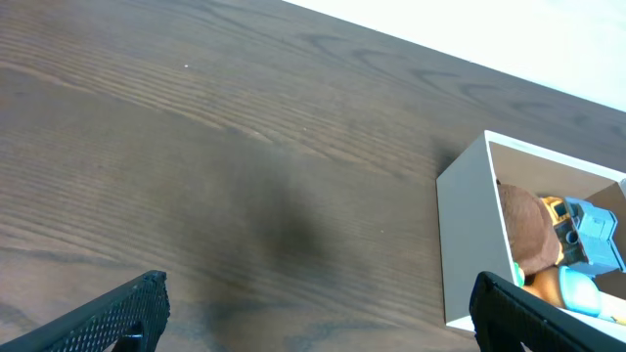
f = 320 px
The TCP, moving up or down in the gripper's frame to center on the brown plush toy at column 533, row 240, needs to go 11.5 centimeters down.
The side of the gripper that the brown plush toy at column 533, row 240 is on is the right.
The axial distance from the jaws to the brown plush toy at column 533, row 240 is 17.4 centimeters.
